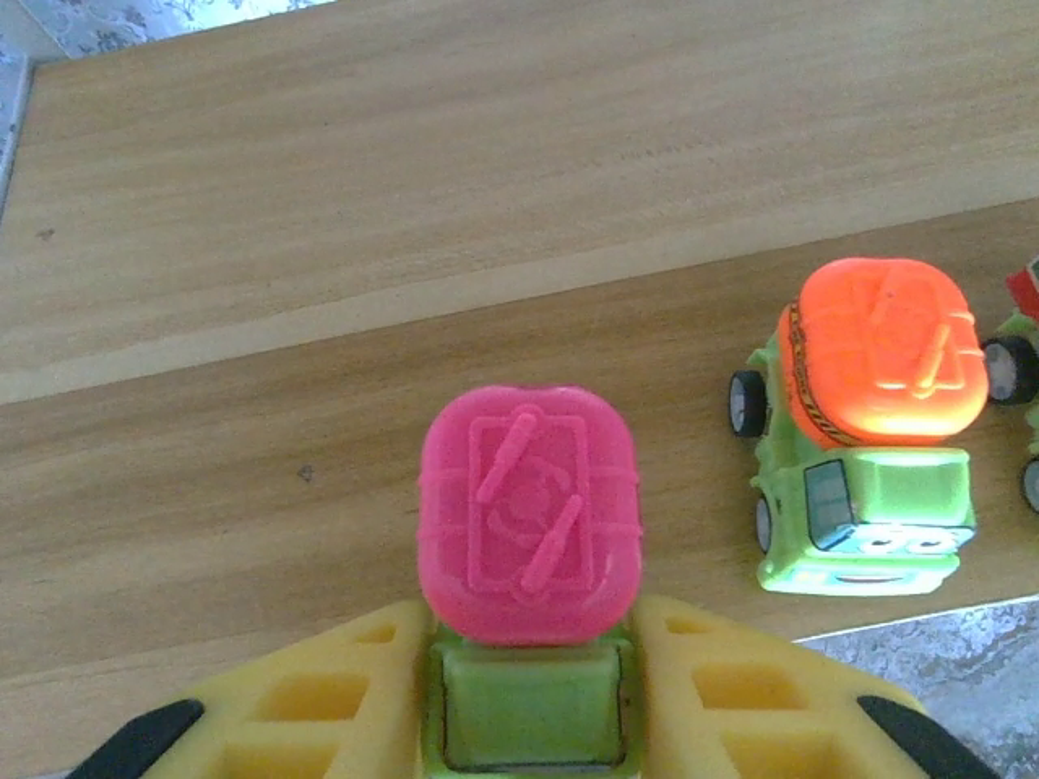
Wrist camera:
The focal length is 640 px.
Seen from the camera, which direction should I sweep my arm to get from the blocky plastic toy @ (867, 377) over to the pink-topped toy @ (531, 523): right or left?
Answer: left
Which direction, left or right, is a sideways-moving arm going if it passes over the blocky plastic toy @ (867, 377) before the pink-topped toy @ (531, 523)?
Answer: left
